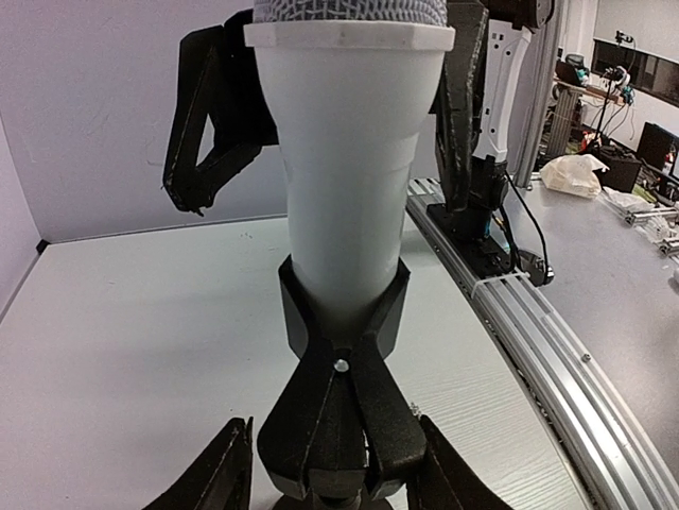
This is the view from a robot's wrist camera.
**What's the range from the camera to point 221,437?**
0.078 m

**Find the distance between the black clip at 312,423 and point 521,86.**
0.776 m

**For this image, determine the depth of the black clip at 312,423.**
0.083 m

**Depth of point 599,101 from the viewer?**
2.150 m

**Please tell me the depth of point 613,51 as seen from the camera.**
3.534 m

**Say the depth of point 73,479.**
0.242 m

